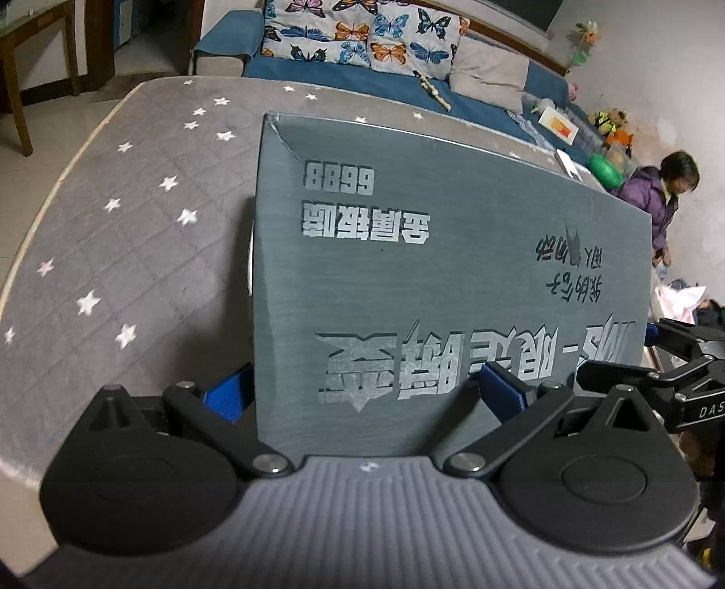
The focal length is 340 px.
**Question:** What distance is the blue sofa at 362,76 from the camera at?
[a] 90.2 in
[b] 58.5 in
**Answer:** b

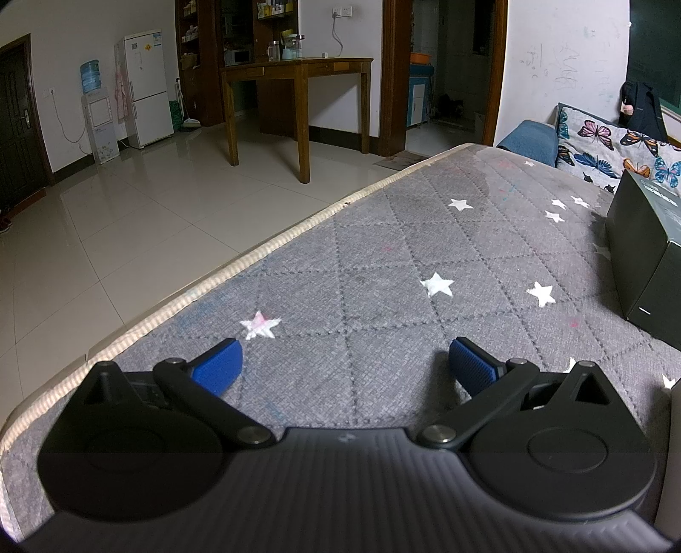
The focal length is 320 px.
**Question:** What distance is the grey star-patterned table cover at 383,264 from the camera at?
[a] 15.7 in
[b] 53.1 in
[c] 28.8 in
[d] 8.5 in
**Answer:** d

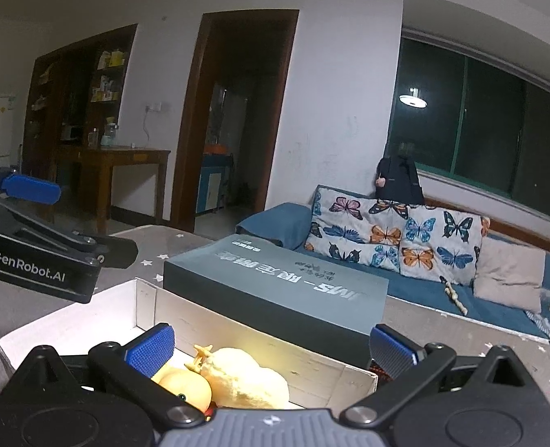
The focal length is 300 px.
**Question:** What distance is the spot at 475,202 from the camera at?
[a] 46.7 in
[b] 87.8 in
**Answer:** b

